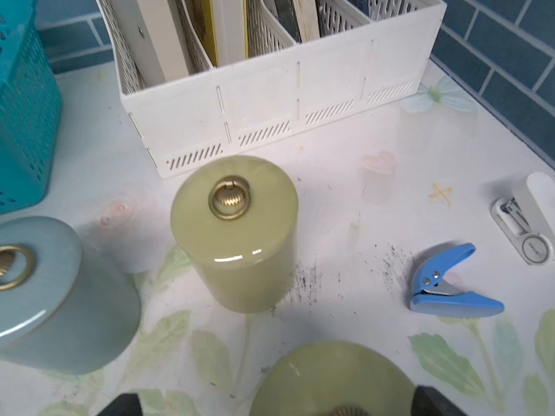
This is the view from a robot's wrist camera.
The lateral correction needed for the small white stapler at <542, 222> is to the right.
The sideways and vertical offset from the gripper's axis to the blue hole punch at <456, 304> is 13.3 cm to the right and 4.1 cm down.
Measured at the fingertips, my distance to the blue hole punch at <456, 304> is 17.1 cm.
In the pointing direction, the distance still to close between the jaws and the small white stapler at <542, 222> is 14.5 cm.
